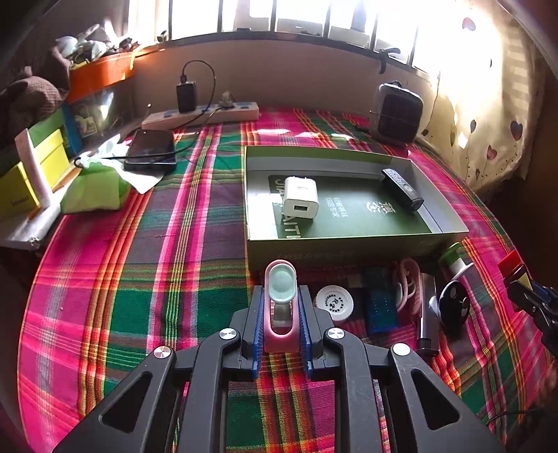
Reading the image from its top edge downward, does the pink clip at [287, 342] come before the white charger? no
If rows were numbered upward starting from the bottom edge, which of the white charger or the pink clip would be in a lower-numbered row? the pink clip
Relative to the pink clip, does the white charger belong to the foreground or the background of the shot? the background
